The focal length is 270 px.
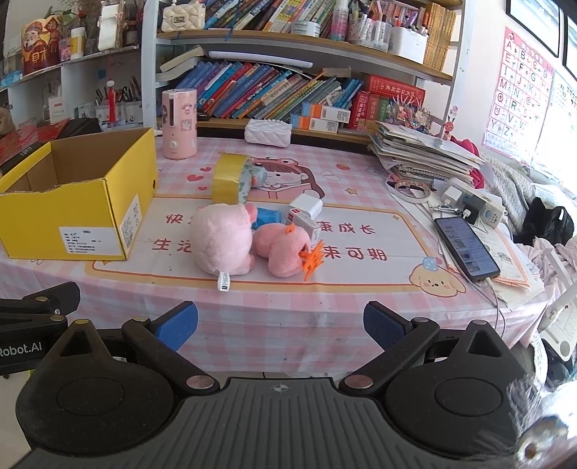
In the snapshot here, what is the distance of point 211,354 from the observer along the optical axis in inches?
13.34

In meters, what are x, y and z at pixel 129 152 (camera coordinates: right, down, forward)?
(-0.201, -0.118, 0.308)

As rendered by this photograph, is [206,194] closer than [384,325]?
No

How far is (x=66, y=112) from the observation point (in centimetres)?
70.9

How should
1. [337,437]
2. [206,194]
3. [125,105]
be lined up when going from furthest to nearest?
[125,105]
[206,194]
[337,437]

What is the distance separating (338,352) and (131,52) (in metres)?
1.224

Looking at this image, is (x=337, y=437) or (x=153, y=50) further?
(x=153, y=50)

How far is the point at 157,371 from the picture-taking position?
0.061 metres

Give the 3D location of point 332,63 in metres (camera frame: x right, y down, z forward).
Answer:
(0.183, -0.606, 0.770)

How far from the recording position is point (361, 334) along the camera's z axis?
317 millimetres

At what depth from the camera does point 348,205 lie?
0.492 metres

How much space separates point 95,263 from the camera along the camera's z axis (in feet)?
0.978

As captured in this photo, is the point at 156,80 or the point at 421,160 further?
the point at 156,80

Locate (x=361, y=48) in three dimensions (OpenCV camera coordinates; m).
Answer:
(0.231, -0.537, 0.591)

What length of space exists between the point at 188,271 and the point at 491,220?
24.96 inches

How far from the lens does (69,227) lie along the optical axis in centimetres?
26.3

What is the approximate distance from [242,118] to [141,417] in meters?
0.876

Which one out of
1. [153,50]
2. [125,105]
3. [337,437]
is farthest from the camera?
[125,105]

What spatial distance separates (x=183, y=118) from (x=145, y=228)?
30.5cm

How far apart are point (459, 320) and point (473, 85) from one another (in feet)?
3.772

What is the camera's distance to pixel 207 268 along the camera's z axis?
29.1 cm

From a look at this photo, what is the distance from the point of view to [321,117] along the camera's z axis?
74.7cm

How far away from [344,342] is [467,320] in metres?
0.188
